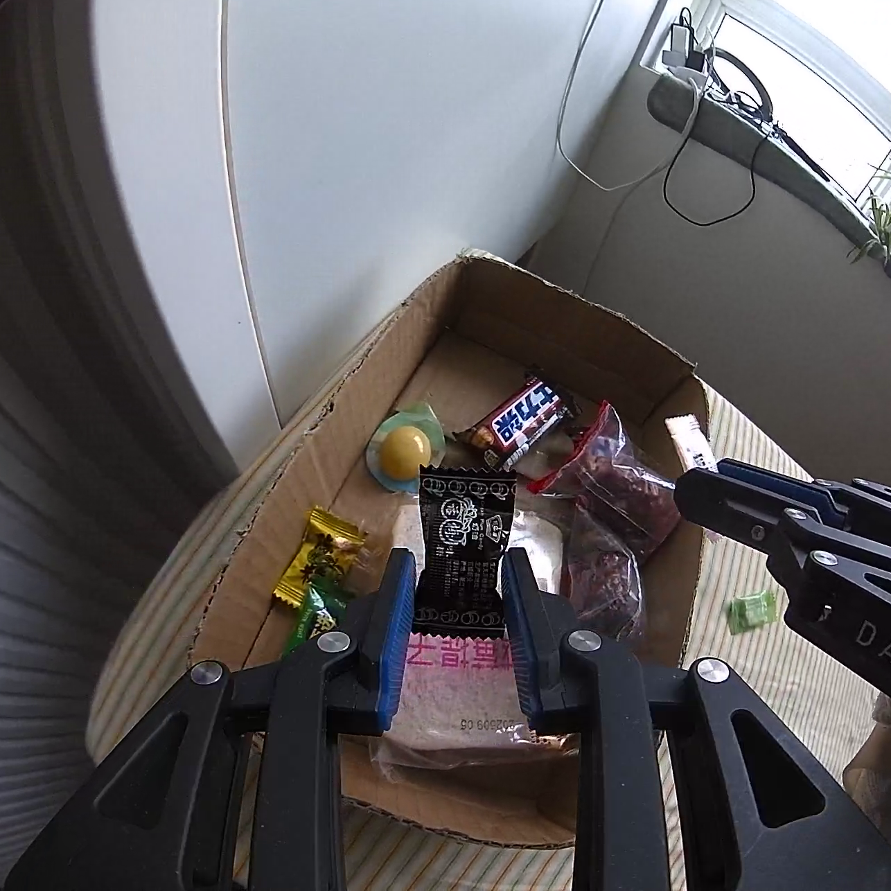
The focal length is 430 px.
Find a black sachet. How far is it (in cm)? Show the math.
Position in the image: (462, 537)
Opposite edges: (458, 636), (468, 469)
Size in the image = √((468 - 458)² + (636 - 469)²) = 167 px
Physical size ≈ 4.8 cm
Distance from the camera = focal length · physical size / size in the image = 430 · 4.8 / 167 = 12.4 cm
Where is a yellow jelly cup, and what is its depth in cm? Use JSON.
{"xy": [404, 452], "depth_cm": 20.7}
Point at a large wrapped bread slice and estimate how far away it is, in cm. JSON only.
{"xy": [459, 691], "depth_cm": 13.8}
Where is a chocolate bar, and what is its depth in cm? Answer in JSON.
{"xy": [522, 422], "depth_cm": 22.1}
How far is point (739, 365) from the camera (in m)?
0.623
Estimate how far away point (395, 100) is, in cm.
14.0
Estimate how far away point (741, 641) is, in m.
0.215
